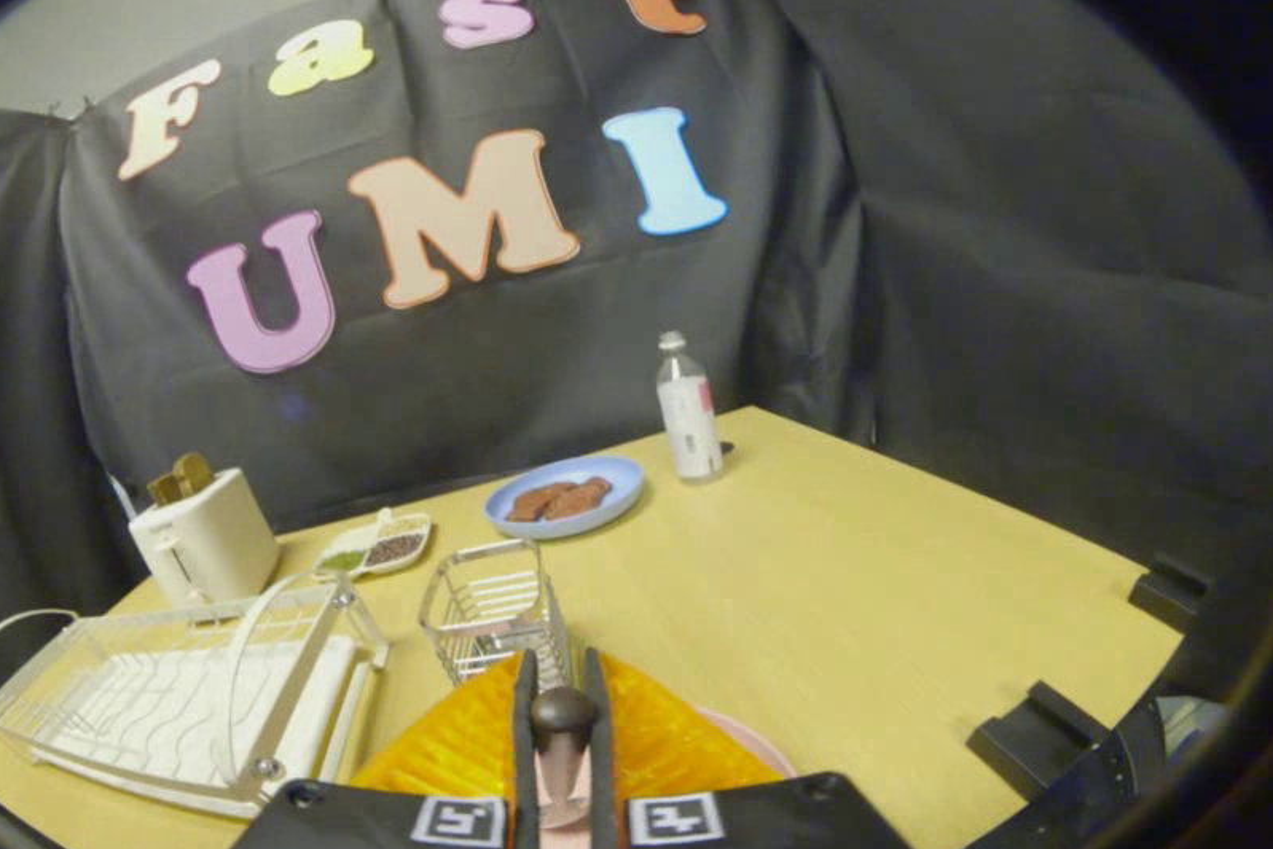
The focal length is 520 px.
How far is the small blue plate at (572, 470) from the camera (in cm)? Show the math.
Actual span: about 21.1 cm
Edges: (488, 518), (644, 479)
Span in the image = sqrt((644 - 488)^2 + (518 - 479)^2) = 161 px
Depth = focal length * actual span / span in the image = 520 * 21.1 / 161 = 68.1 cm
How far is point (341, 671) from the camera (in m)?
0.381
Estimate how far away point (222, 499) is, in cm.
59.4
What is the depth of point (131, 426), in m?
0.840
